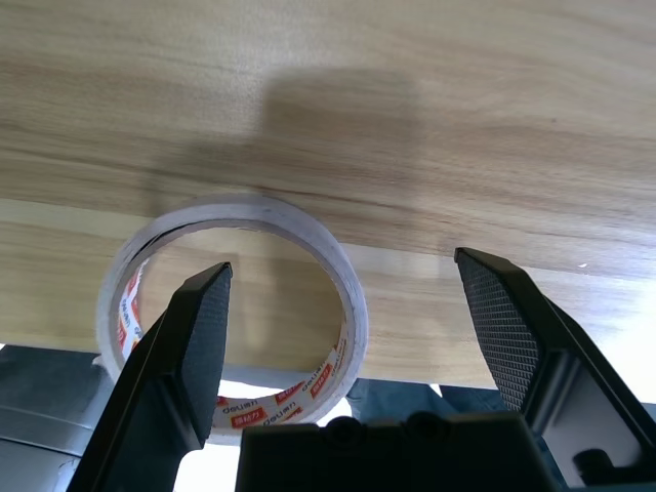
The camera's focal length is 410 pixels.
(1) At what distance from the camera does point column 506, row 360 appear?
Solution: 96 millimetres
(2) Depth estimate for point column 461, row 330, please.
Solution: 175 millimetres
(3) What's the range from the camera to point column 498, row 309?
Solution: 102 millimetres
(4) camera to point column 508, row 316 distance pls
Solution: 95 millimetres
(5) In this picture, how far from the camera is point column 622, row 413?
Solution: 67 millimetres
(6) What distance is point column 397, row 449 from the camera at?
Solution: 61 millimetres
